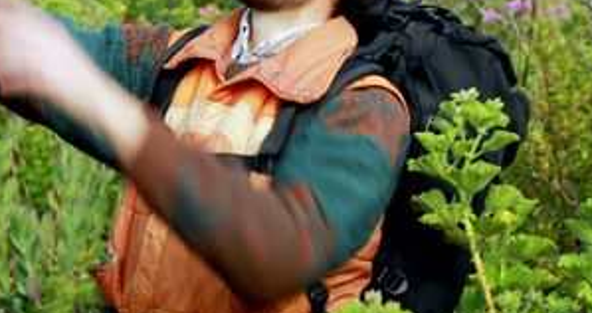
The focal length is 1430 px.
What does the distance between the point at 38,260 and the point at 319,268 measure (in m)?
1.84

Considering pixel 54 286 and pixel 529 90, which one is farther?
pixel 529 90

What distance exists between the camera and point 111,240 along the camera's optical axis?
2317 mm

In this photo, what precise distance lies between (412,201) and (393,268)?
0.24 meters

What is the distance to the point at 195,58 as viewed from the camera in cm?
233

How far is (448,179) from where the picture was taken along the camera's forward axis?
190 centimetres

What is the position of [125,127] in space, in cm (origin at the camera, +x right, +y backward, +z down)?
(-19, -157, -3)

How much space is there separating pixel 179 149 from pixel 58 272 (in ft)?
6.41

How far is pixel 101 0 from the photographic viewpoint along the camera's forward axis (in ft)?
17.7

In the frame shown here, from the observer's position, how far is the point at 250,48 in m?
2.40

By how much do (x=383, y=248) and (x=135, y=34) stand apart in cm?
59

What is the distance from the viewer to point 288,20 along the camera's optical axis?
7.89 ft

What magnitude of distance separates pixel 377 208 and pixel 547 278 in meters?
0.26

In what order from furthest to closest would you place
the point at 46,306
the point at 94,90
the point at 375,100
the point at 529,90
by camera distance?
the point at 529,90 > the point at 46,306 > the point at 375,100 > the point at 94,90

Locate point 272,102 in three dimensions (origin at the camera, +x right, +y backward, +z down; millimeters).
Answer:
(-36, -2190, -83)

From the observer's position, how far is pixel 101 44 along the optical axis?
8.19 ft

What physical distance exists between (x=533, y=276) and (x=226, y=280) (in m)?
0.45

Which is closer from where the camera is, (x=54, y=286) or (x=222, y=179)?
(x=222, y=179)

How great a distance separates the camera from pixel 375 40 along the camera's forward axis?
233 centimetres

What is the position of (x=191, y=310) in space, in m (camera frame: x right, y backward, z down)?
(-0.16, -2.15, 0.23)

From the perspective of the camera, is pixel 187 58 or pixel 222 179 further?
pixel 187 58

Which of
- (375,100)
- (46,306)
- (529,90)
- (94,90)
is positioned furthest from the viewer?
(529,90)

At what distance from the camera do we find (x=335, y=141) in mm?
2040
